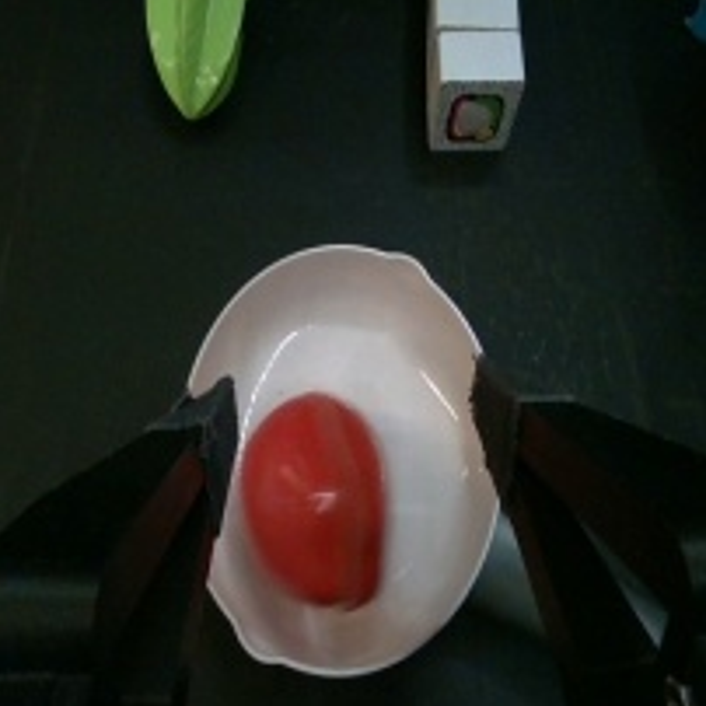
Depth reading at the surface at (x=620, y=368), in meters?
Answer:
I'd say 0.233 metres.
how far away is the surface at (x=557, y=54) from the camera in this shot
Answer in meters.
Answer:
0.291 metres from the camera.
Please identify which of the surface at (x=214, y=110) and the surface at (x=15, y=421) is nearest the camera.
Answer:
the surface at (x=15, y=421)
For this photo, is the surface at (x=225, y=665) or the surface at (x=581, y=267) closer to the camera?
Answer:
The surface at (x=225, y=665) is closest.
The surface at (x=85, y=8) is how far from the camera, in meters?
Answer:
I'd say 0.306 metres.
